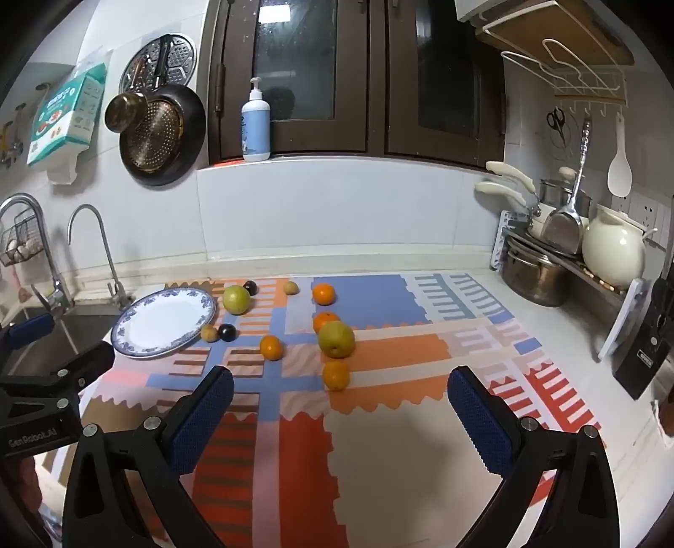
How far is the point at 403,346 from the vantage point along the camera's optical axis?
1.185 feet

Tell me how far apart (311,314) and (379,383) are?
176mm

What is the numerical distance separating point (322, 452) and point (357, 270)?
41.4cm

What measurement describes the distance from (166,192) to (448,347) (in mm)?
617

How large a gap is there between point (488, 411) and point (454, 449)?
20.1 cm

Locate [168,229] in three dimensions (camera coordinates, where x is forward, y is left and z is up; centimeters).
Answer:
(48.1, 38.9, 13.7)

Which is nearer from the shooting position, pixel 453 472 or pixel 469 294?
pixel 453 472

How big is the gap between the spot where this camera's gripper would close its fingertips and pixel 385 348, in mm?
242

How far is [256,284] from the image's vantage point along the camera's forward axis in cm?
51.3

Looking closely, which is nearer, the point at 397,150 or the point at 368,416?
the point at 368,416

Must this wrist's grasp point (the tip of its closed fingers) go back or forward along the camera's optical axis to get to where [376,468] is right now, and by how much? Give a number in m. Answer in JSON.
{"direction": "forward", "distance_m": 0.073}

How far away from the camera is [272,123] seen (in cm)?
47.0

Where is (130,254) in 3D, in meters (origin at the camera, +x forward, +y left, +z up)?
(0.488, 0.525, 0.088)

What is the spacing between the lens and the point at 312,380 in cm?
30.4

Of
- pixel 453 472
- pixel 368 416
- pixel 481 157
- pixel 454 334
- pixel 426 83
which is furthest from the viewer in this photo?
pixel 481 157

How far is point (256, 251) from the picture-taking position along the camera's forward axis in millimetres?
540

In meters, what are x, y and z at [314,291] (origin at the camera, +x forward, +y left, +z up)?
(0.448, 0.045, -0.003)

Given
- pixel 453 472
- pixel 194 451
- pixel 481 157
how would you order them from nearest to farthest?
pixel 194 451 < pixel 453 472 < pixel 481 157

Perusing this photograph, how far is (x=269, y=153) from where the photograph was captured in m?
0.47

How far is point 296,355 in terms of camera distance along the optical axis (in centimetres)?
34.0

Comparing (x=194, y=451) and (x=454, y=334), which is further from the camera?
(x=454, y=334)

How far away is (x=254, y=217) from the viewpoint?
19.86 inches

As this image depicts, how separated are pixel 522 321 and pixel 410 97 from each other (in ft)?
1.77

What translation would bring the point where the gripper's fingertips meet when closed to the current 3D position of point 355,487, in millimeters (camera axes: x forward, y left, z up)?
(56, -12, -141)

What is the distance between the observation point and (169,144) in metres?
0.36

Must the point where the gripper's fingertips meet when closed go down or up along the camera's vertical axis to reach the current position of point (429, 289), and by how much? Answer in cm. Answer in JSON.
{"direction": "up", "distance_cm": 3.7}

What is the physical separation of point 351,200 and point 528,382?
0.46m
